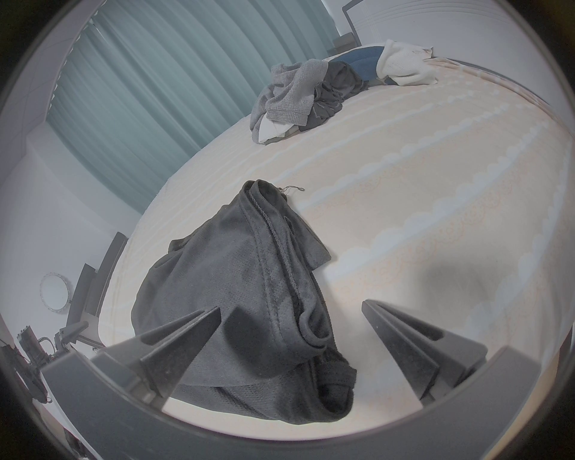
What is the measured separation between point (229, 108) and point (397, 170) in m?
1.593

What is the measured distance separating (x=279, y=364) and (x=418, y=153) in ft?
0.714

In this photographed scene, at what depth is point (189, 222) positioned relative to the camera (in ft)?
0.970

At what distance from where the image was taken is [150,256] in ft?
1.107

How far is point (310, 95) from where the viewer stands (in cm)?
23.8

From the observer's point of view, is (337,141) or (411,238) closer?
(411,238)

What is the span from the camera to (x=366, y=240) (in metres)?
0.108

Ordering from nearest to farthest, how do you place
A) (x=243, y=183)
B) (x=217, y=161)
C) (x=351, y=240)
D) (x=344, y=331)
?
(x=344, y=331), (x=351, y=240), (x=243, y=183), (x=217, y=161)

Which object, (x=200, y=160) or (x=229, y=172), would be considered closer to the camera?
(x=229, y=172)

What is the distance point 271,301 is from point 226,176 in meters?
0.318

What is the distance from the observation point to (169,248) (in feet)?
0.697

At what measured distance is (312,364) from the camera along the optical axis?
0.221 ft

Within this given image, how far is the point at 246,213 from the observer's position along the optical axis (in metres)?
0.140

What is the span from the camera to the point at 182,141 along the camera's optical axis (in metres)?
1.285

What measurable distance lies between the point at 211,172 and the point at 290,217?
0.403 metres

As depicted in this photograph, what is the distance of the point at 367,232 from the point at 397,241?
23 millimetres

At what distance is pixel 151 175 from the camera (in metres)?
1.490

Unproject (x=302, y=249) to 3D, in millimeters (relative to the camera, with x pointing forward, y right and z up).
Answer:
(117, 11, -14)

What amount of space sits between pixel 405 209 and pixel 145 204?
2.785 metres

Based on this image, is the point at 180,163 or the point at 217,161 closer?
the point at 217,161

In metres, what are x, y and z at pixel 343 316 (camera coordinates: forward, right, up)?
(0.087, 0.036, -0.055)

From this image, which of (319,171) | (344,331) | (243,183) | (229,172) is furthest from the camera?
(229,172)

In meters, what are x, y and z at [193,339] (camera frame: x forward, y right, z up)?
(0.060, -0.047, -0.055)
